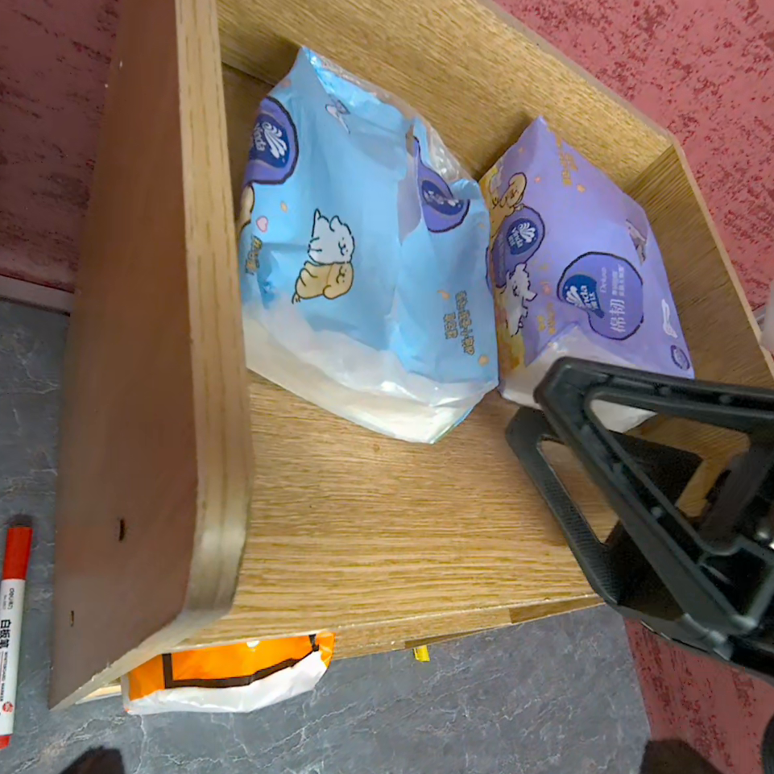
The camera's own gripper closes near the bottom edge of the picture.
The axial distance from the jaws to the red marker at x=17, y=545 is 277mm.
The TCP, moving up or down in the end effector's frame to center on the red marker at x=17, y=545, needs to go 149mm down.
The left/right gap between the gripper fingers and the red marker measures 277mm left.
